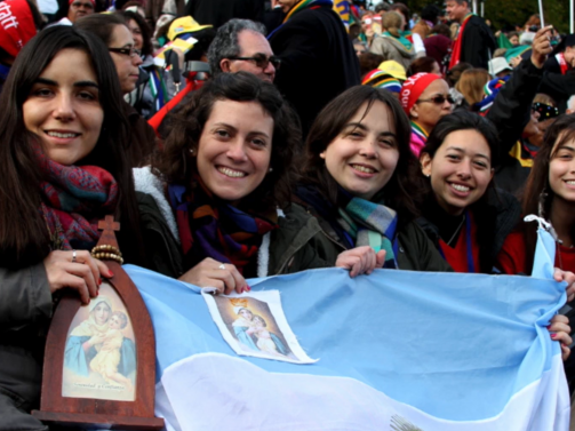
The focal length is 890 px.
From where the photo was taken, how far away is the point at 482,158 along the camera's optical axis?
443 cm

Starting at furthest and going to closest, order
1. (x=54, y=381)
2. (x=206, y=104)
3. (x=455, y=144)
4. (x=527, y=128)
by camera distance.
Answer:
(x=527, y=128) → (x=455, y=144) → (x=206, y=104) → (x=54, y=381)

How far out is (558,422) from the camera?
10.5 feet

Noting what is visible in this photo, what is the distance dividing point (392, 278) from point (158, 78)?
368cm

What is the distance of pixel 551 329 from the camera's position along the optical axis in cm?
358

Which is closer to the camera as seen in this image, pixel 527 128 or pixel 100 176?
pixel 100 176

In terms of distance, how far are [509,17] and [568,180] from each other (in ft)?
108

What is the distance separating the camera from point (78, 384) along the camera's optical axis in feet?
8.16

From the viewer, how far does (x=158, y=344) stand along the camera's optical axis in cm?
271

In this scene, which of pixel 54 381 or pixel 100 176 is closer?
pixel 54 381

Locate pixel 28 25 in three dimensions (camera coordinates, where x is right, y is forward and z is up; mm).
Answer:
(-1529, 5310, 1118)

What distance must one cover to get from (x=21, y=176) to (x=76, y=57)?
491 mm

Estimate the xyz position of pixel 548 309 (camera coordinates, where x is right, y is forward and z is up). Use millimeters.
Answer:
(1064, 3620, -383)

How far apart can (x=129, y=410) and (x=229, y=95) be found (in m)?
1.41

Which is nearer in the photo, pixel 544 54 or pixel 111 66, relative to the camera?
pixel 111 66

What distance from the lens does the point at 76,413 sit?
244cm

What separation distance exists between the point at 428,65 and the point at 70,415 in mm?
6132

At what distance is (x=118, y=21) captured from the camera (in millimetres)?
5349

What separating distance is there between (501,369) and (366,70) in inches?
246

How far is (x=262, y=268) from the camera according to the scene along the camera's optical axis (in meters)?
3.42

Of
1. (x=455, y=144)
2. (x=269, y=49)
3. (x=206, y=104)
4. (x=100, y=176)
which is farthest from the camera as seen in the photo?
(x=269, y=49)

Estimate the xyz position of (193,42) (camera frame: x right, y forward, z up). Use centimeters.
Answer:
(-68, 656, 126)

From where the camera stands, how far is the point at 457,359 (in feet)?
11.1
